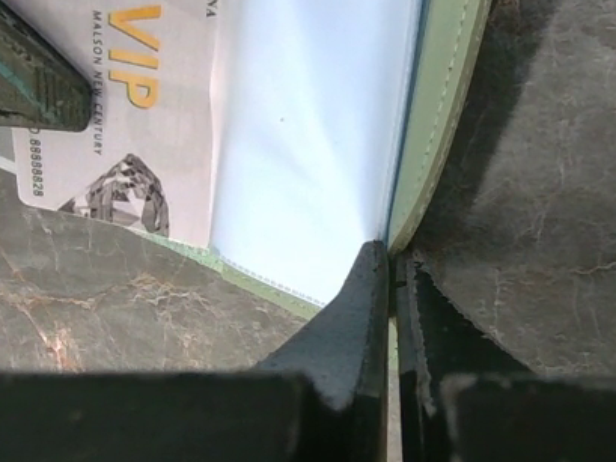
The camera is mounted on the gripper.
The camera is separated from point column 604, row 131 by 0.123 m.
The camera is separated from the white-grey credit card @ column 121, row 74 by 0.163 m.
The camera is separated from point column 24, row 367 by 0.249 m.
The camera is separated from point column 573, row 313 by 0.138 m.
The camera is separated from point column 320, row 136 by 0.147 m.
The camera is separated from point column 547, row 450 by 0.031 m.
